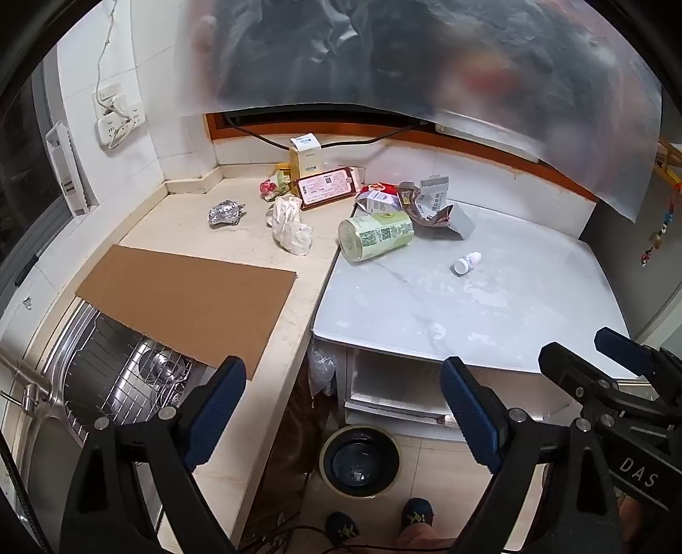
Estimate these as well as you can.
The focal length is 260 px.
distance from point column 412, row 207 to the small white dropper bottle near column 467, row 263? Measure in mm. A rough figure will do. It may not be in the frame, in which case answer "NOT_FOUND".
My estimate is 146 mm.

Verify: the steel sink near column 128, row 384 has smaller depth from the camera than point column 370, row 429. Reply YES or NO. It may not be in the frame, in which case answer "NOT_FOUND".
YES

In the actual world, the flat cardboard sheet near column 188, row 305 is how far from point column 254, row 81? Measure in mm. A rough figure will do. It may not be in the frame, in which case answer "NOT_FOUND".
About 407 mm.

